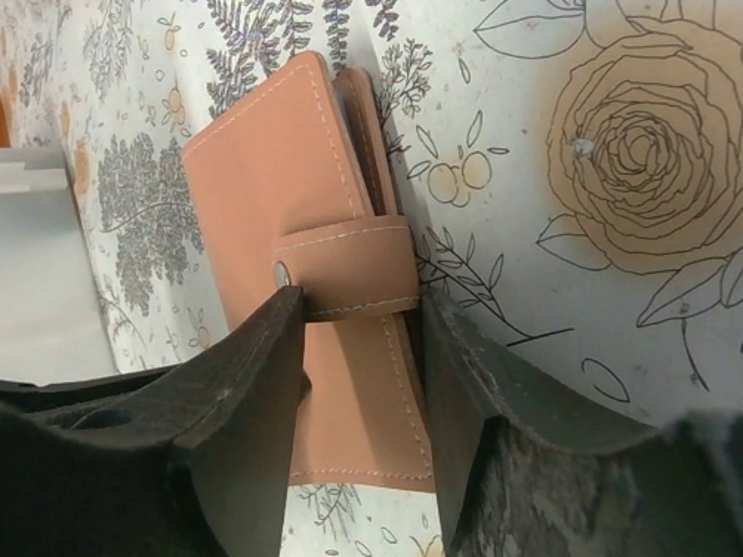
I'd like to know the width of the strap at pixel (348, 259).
2 cm
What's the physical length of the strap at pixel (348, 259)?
3 cm
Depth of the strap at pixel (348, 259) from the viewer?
14 cm
